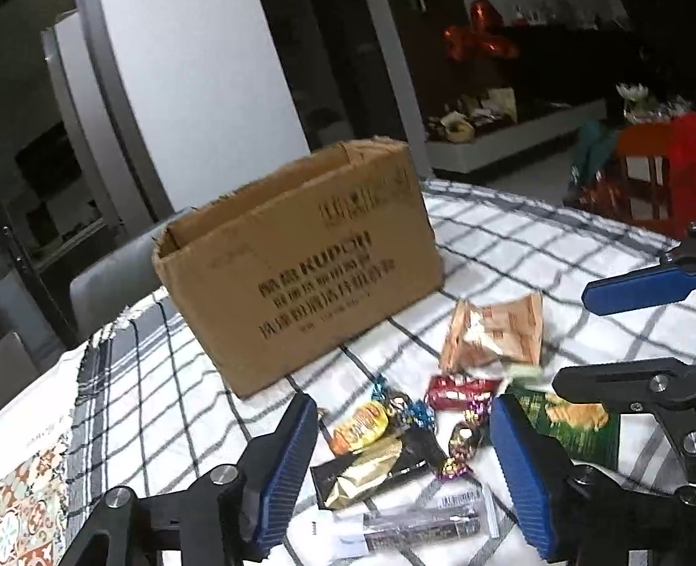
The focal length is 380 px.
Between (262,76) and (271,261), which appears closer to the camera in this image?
(271,261)

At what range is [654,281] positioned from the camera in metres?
0.127

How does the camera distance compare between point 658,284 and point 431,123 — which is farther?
point 431,123

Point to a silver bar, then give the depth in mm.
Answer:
(420, 522), 179 mm

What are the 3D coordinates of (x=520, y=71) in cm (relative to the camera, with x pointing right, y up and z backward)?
(130.0, 171.2, -248.5)

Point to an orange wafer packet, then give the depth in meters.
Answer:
(495, 332), 0.259 meters

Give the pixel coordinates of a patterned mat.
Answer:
[3,528]

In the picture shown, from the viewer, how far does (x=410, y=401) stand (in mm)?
259

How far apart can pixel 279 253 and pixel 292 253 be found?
0.035ft

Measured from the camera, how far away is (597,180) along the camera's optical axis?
1.727 ft

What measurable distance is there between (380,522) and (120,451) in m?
0.312

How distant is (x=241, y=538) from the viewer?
0.205 feet

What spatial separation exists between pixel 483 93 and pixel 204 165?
2.156m

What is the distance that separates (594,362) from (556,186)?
7.903 ft

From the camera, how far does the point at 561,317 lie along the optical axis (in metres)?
0.289

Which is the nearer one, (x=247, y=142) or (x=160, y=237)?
(x=160, y=237)

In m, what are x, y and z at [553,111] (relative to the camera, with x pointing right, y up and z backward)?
(1.573, 1.400, -2.510)

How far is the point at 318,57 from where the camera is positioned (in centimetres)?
325.5

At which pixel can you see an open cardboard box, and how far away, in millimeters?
(302, 261), 313 millimeters

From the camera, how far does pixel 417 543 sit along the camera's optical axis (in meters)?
0.178

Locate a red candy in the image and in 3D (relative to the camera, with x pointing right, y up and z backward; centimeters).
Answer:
[460,388], at (7.6, -7.2, -24.6)

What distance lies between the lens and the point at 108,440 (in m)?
0.358

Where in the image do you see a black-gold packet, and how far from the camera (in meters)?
(370, 469), 0.224 meters
